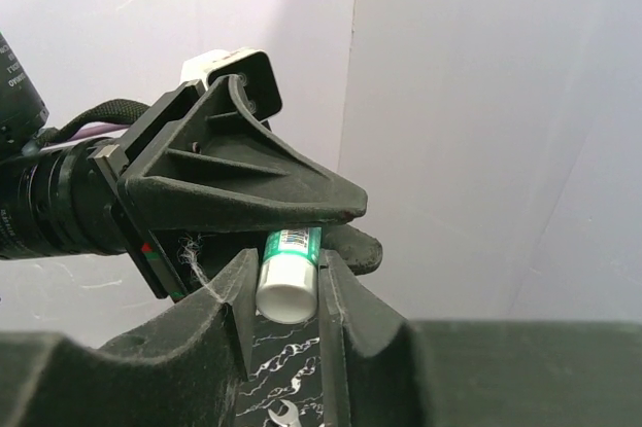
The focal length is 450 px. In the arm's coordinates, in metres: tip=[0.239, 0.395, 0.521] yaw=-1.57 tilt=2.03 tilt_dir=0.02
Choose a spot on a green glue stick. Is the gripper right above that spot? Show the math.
Green glue stick: at (285, 298)
Going straight down, the gripper lands at: (286, 258)
Gap right in the image ≈ 0.001 m
Gap up in the image ≈ -0.017 m
Image right, in the arm's axes = (cos(yaw), sin(yaw)) = (cos(-1.57), sin(-1.57)) = (0.001, -1.000)
Image up, in the arm's axes = (-sin(yaw), cos(yaw)) = (1.000, 0.001)
Move = gap right · image right + gap up · image up = 0.001 · (0.001, -1.000) + (-0.017) · (1.000, 0.001) = (-0.017, -0.001) m
Goal = tip + move = (0.239, 0.395) + (-0.017, -0.001) = (0.222, 0.394) m
Distance to move = √((-0.017)² + (-0.001)²) = 0.017 m
Lined up (within 0.02 m)? 0.017 < 0.02, so yes
